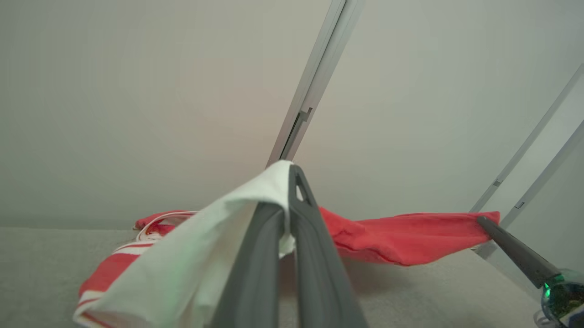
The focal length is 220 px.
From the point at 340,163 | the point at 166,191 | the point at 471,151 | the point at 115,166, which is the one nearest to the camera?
the point at 115,166

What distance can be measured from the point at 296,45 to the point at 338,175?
1.228 ft

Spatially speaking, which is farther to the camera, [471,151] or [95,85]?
[471,151]

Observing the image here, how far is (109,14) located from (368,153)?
63.8 cm

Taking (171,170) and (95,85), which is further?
(171,170)

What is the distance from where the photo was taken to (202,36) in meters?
0.383

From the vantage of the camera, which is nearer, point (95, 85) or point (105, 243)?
point (105, 243)

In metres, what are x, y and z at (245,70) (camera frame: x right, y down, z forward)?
(-0.088, -0.171, 0.435)

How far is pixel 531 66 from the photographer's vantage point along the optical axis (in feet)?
2.320

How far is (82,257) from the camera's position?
201mm

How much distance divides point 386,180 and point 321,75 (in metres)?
0.434

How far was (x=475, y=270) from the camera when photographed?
17.63 inches

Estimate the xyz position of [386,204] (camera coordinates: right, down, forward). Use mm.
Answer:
(350, 173, 812)

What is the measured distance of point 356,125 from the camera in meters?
0.592

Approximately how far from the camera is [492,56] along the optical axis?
2.084ft

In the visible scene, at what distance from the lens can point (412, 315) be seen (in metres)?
0.270

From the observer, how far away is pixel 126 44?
1.152 feet

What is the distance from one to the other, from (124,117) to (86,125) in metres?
0.065

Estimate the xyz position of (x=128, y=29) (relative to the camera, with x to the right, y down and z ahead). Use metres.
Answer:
(-0.257, -0.204, 0.343)

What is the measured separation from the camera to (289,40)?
1.435ft

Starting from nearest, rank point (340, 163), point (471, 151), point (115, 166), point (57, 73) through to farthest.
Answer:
1. point (57, 73)
2. point (115, 166)
3. point (340, 163)
4. point (471, 151)

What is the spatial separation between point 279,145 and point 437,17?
49.1 centimetres

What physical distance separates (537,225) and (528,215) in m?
0.049
